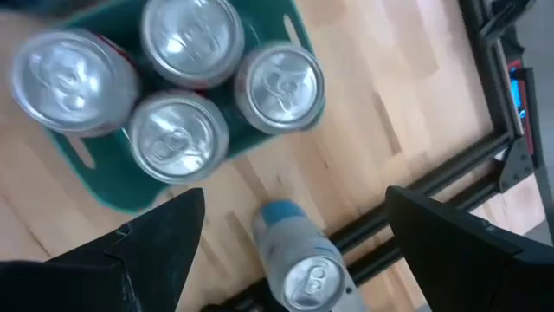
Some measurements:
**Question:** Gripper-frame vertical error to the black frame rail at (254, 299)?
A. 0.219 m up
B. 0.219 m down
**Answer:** B. 0.219 m down

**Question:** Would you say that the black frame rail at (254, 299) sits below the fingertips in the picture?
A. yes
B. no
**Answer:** A. yes

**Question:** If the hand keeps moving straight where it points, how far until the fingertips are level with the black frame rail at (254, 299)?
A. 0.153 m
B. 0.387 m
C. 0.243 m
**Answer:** A. 0.153 m

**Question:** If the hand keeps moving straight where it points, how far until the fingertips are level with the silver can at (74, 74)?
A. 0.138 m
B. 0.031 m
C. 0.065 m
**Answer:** C. 0.065 m

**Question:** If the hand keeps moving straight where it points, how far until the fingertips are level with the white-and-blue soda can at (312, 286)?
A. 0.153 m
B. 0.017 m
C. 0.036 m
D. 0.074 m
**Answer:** D. 0.074 m

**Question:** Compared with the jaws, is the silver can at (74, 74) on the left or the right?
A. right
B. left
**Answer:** B. left

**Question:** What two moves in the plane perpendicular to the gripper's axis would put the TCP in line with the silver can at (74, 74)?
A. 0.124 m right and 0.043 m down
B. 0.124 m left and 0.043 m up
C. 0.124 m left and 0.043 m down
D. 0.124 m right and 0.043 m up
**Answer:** B. 0.124 m left and 0.043 m up

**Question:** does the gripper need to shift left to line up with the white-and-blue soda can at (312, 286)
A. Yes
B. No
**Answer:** B. No

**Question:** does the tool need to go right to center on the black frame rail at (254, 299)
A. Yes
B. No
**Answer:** B. No

